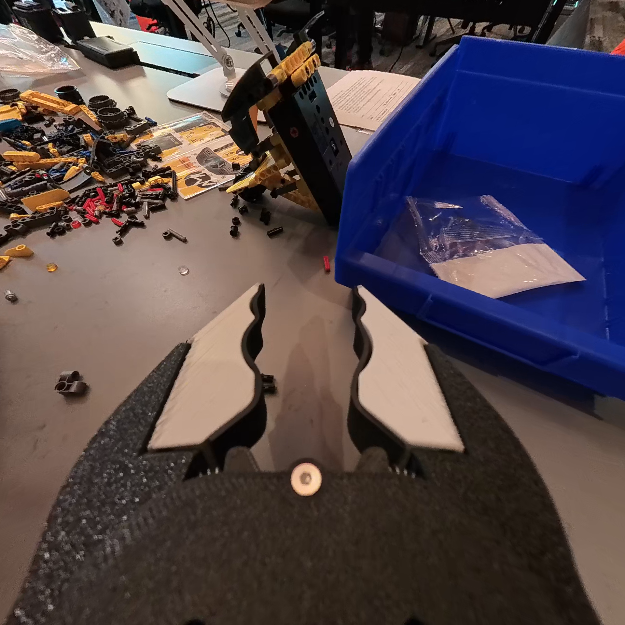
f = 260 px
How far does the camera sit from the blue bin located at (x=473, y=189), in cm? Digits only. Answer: 29.5
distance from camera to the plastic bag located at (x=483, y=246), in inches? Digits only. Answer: 9.3
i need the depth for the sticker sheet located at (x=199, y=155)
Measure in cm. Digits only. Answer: 33.8
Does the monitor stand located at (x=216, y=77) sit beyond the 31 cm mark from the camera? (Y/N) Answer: Y.
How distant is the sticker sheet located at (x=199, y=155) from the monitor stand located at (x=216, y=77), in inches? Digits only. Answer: 10.5
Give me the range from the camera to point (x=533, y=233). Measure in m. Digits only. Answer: 0.246
